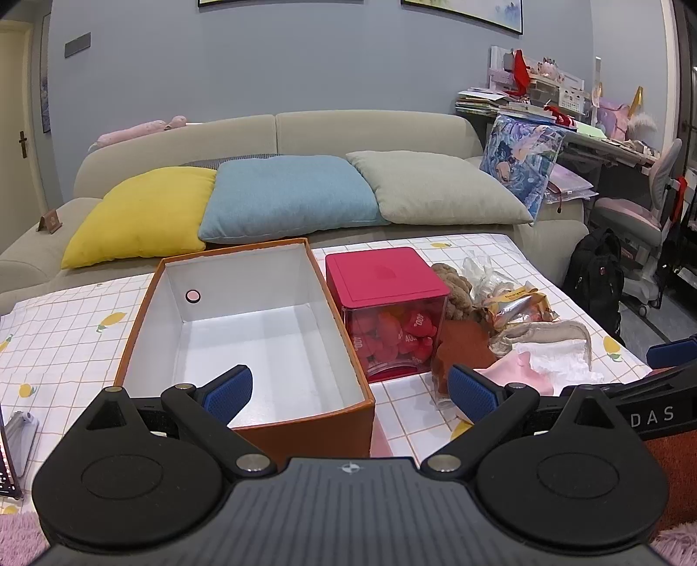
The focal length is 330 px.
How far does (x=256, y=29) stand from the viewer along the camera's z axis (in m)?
1.084

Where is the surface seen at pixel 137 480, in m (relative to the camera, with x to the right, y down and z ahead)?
(-0.042, 0.038, 0.046)

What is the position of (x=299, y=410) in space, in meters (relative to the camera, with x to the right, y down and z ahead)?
(-0.059, 0.136, 0.351)

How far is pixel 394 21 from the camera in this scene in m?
1.195

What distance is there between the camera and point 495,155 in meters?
1.001

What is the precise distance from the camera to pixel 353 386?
0.264 m

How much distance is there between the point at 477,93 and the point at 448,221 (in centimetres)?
114.6

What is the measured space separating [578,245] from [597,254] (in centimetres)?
7.9

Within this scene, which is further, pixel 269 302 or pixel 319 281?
pixel 269 302

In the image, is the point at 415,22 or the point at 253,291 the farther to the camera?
the point at 415,22

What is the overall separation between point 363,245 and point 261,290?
298 millimetres

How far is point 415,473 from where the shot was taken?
0.057m

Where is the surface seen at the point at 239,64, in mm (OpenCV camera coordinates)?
(-512, -1043, 1163)

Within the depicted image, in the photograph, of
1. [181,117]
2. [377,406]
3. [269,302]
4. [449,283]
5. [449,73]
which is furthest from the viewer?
[449,73]

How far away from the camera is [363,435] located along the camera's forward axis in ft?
0.778

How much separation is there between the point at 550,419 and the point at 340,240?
27.38 inches

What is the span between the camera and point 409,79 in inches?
54.66

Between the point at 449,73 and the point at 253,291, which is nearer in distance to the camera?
the point at 253,291

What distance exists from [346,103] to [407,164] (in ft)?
2.551

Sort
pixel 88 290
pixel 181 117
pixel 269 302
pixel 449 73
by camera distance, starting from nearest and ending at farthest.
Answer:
pixel 269 302 → pixel 88 290 → pixel 181 117 → pixel 449 73

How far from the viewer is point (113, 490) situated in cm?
4.1

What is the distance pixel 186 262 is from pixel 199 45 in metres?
1.342

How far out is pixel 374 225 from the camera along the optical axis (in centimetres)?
77.7
